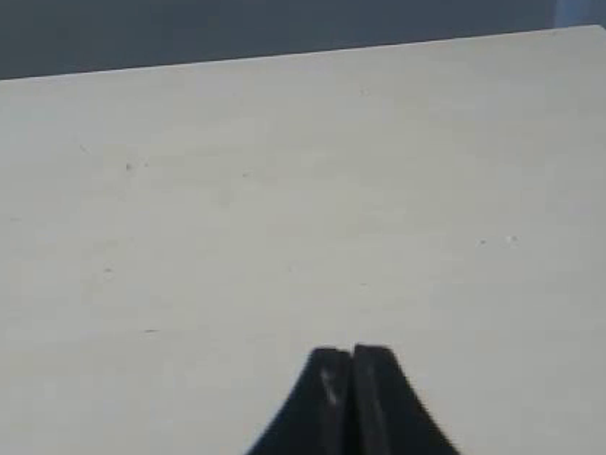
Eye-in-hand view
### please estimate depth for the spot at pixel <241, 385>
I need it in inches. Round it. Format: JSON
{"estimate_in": 14}

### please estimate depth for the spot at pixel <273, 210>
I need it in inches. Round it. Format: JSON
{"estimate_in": 18}

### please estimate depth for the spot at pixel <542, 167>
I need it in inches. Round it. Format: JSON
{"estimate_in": 19}

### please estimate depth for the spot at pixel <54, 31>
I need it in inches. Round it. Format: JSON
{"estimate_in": 30}

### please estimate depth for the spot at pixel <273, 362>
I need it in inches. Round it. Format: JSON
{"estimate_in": 14}

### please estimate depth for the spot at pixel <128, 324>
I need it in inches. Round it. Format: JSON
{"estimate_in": 15}

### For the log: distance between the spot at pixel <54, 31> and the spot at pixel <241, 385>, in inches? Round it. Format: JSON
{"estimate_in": 21}

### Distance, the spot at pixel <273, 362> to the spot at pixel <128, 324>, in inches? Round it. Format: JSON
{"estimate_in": 3}

